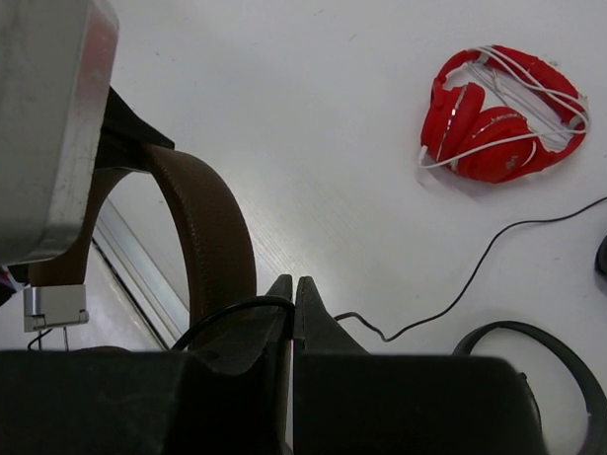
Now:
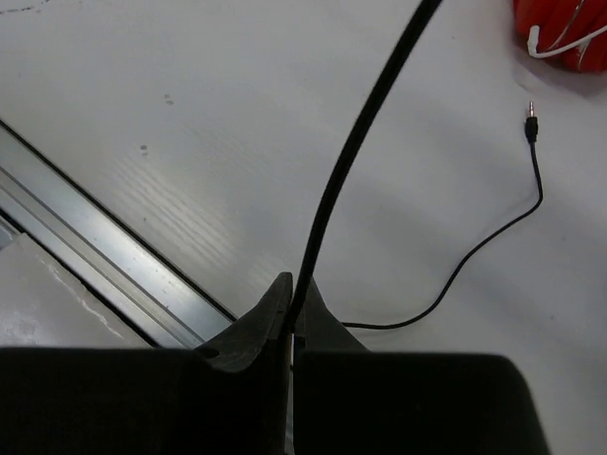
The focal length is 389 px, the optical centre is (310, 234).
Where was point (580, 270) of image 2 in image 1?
[423, 322]
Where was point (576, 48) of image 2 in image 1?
[450, 164]
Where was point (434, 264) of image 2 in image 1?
hidden
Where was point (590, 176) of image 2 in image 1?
[455, 255]
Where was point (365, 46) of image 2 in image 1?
[310, 147]
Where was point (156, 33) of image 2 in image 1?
[182, 132]
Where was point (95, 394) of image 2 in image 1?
on the gripper
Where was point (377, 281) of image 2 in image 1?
hidden
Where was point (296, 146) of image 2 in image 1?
[247, 211]
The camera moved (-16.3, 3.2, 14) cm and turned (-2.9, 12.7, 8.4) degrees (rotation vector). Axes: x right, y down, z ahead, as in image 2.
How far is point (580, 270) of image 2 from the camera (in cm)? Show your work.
Match in image 1: (423, 322)
Lens distortion: small
With the camera's turn undone = (423, 322) rotated by (2.9, -12.7, -8.4) degrees = (343, 288)
Shift in x = 343 - 580 = -237 px
Pixels from centre = 343 - 310 = 33 px
Depth = (focal length * move right - pixels from centre * move ahead) / shift = (389 * (-16.3) - 33 * 14) / (-237) = (-6340.7 - 462) / (-237) = -6802.7 / (-237) = 28.7 cm
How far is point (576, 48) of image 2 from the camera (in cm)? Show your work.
Match in image 1: (450, 164)
Lens distortion: small
With the camera's turn undone = (450, 164) rotated by (2.9, -12.7, -8.4) degrees = (347, 135)
Shift in x = 347 - 576 = -229 px
Pixels from centre = 347 - 310 = 37 px
Depth = (focal length * move right - pixels from centre * move ahead) / shift = (389 * (-16.3) - 37 * 14) / (-229) = (-6340.7 - 518) / (-229) = -6858.7 / (-229) = 30.0 cm
